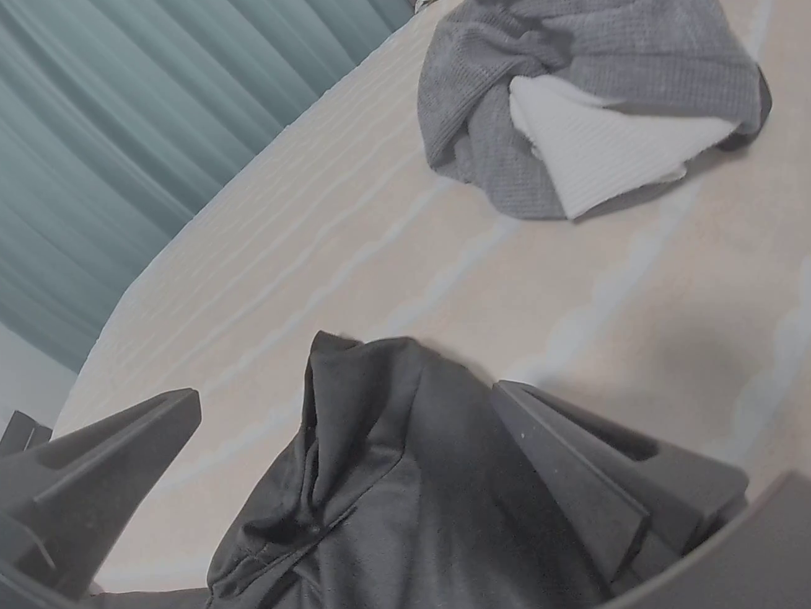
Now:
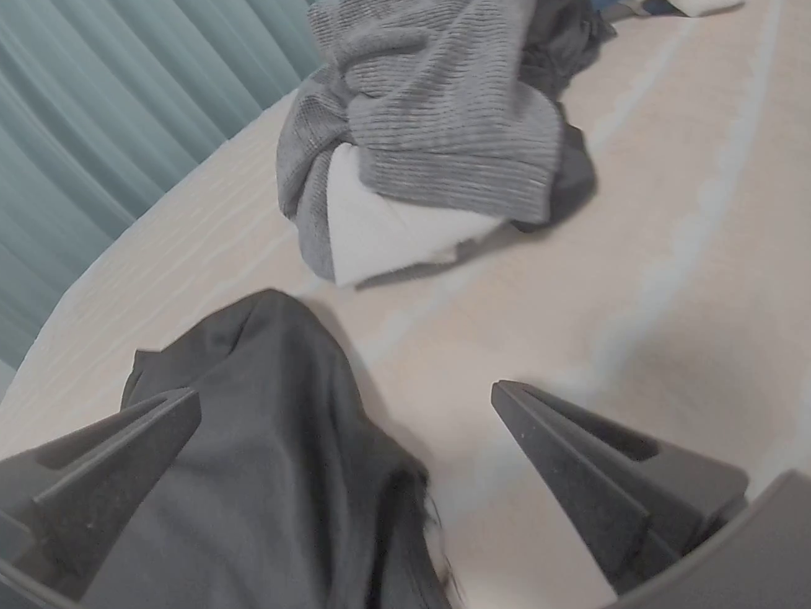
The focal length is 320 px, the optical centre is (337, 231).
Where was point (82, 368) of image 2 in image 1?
[170, 363]
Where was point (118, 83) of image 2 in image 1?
[167, 78]
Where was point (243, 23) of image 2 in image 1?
[290, 8]
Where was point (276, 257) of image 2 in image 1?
[436, 210]
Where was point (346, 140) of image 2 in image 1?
[520, 72]
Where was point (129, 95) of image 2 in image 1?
[179, 89]
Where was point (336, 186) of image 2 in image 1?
[546, 109]
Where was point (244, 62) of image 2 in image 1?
[294, 48]
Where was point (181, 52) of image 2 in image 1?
[229, 42]
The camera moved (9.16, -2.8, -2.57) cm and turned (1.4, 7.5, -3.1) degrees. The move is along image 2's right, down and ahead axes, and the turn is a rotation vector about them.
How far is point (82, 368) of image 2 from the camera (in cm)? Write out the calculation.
In image 1: (170, 363)
Lens distortion: too large to triangulate
Depth by eye ≈ 36.1 cm
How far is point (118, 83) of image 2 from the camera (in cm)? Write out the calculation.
In image 1: (167, 78)
Lens distortion: too large to triangulate
Depth by eye ≈ 107.3 cm
